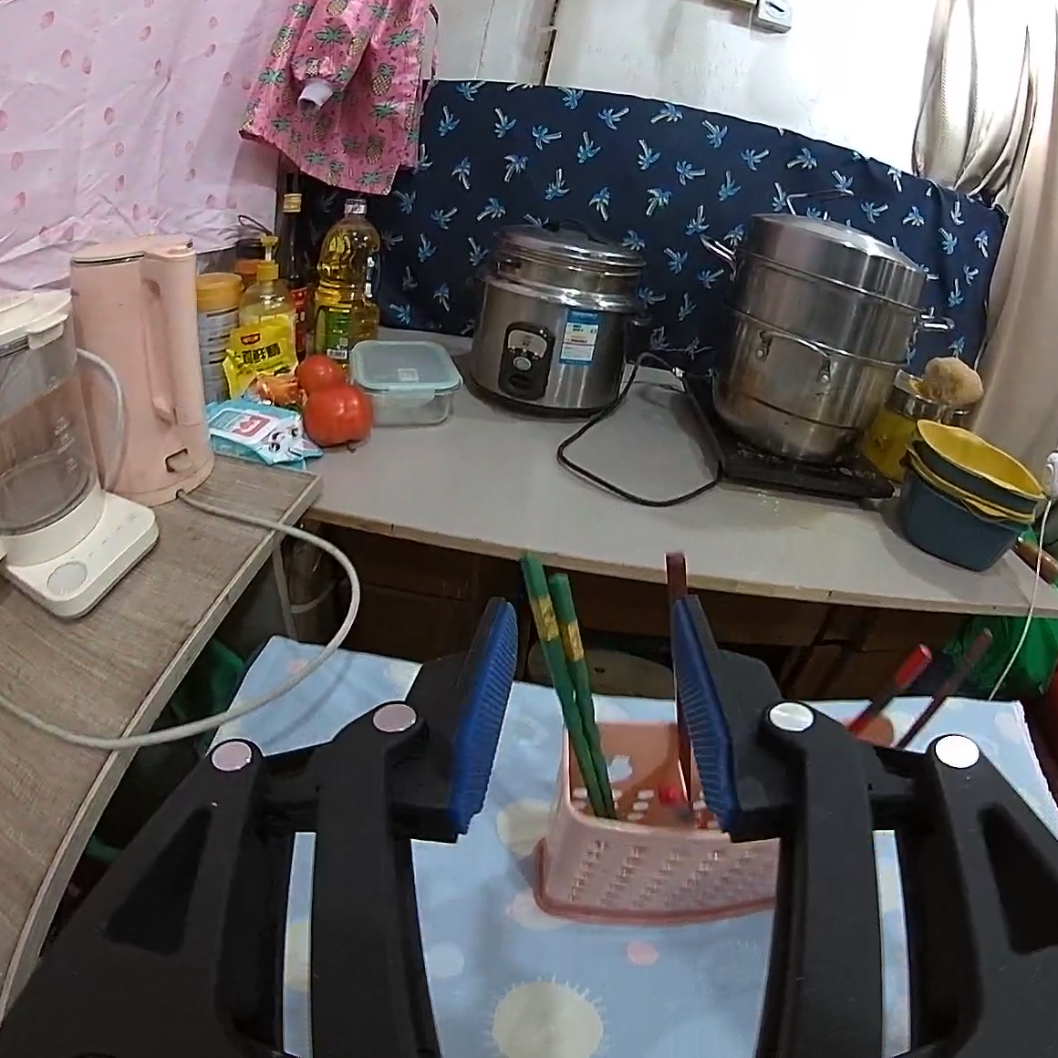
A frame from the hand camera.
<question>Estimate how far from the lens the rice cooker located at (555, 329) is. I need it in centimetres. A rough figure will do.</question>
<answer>75 centimetres.</answer>
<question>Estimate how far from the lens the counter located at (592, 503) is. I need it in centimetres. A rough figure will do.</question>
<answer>64 centimetres.</answer>
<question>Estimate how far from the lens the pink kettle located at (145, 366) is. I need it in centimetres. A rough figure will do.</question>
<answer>37 centimetres.</answer>
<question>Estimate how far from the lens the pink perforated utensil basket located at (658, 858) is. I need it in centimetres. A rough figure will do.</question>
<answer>21 centimetres.</answer>
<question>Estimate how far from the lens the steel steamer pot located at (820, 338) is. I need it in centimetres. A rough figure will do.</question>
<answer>66 centimetres.</answer>
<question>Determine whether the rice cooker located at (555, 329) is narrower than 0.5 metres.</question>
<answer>Yes.</answer>
